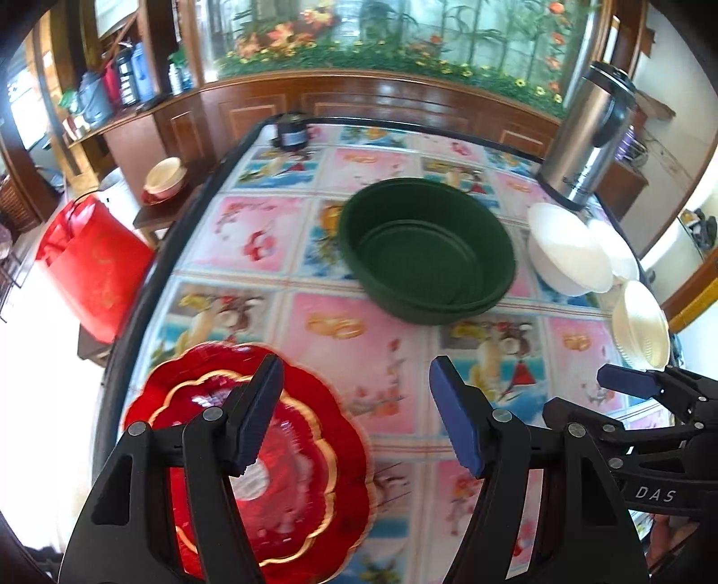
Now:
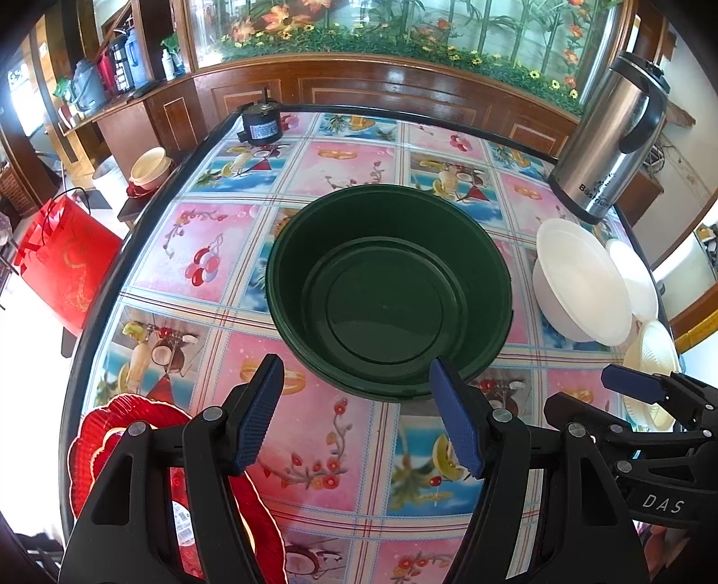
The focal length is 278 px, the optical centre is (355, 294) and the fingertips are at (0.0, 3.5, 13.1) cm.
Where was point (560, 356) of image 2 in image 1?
[557, 308]
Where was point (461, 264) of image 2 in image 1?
[474, 238]
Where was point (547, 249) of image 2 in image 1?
[538, 225]
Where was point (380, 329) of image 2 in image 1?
[418, 286]
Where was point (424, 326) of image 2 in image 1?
[450, 284]
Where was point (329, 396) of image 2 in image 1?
[386, 336]
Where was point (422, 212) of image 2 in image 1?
[441, 200]
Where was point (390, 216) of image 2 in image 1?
[416, 204]
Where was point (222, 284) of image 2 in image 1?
[281, 258]
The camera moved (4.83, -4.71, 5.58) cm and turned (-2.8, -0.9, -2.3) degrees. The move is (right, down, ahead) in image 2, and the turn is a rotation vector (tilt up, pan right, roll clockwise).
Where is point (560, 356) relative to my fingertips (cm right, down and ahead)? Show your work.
Same point in image 1: (557, 308)
Lens distortion: too large to triangulate
Depth by eye ≈ 21.2 cm
Right of the camera ≈ 20.0 cm
Down from the camera ≈ 6.0 cm
From the fingertips = (right, down, depth) − fingertips = (20.0, 6.0, 21.2) − (0.0, 3.5, 13.1) = (20.0, 2.5, 8.1) cm
Is that point where the fingertips would close? no
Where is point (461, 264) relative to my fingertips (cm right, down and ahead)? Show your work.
Same point in image 1: (474, 238)
Lens distortion: too large to triangulate
Depth by eye ≈ 22.6 cm
Right of the camera ≈ 9.1 cm
Down from the camera ≈ -2.5 cm
From the fingertips = (right, down, depth) − fingertips = (9.1, -2.5, 22.6) − (0.0, 3.5, 13.1) = (9.1, -6.0, 9.5) cm
Is that point where the fingertips would close? no
